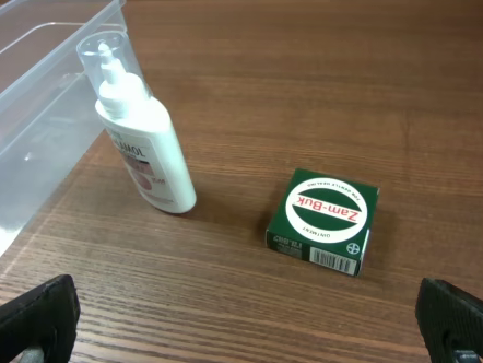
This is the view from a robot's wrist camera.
Of the two upright gridlines in a rule-of-thirds overlay, which one, left or right, is more distant from the green Zam-Buk box at [327, 222]? Answer: left
Shifting the gripper to the camera's right: is that moving closer to the white bottle at [146, 133]? Answer: no
